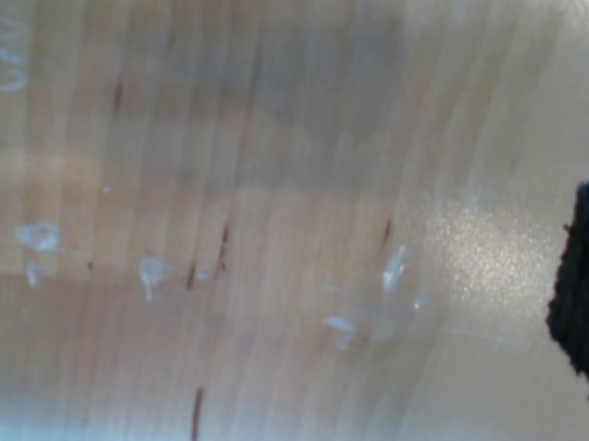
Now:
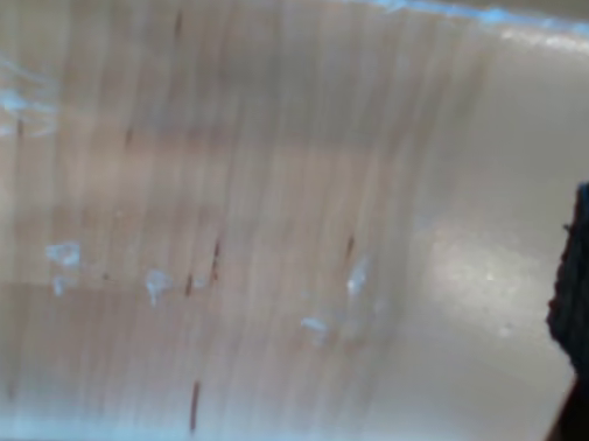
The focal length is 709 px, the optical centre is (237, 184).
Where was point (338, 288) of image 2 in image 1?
[371, 281]
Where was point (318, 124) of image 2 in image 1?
[353, 81]
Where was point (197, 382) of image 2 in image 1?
[200, 389]
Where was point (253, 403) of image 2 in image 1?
[265, 414]
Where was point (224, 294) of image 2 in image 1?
[233, 288]
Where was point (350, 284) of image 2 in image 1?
[386, 276]
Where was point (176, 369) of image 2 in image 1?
[175, 374]
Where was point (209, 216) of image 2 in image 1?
[216, 194]
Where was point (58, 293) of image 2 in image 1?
[33, 284]
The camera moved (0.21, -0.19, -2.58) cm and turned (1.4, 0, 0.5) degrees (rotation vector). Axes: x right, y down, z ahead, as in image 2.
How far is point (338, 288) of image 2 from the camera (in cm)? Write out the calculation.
Same point in image 1: (371, 281)
Lens distortion: small
Without the rotation = (371, 281) rotated by (-1.4, 0, -0.5) degrees = (372, 298)
Parallax in x = 372 - 338 = 34 px
Pixels from centre = 372 - 237 = 135 px
Depth = (focal length * move right - pixels from centre * move ahead) / parallax = (709 * 0.21 - 135 * (-2.58)) / 34 = (148.89 - (-348.3)) / 34 = 497.19 / 34 = 14.6 cm
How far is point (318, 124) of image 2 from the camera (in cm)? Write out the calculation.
Same point in image 1: (353, 81)
Lens distortion: small
Without the rotation = (353, 81) rotated by (-1.4, 0, -0.5) degrees = (352, 98)
Parallax in x = 352 - 318 = 34 px
Pixels from centre = 352 - 237 = 115 px
Depth = (focal length * move right - pixels from centre * move ahead) / parallax = (709 * 0.21 - 115 * (-2.58)) / 34 = (148.89 - (-296.7)) / 34 = 445.59 / 34 = 13.1 cm
